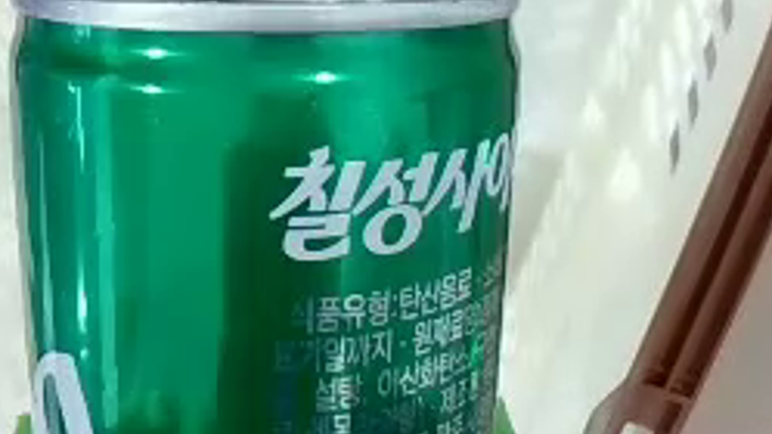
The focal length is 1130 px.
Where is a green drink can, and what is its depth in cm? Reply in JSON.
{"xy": [271, 141], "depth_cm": 9.4}
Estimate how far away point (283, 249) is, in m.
0.096
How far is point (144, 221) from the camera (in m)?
0.098
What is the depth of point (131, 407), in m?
0.103
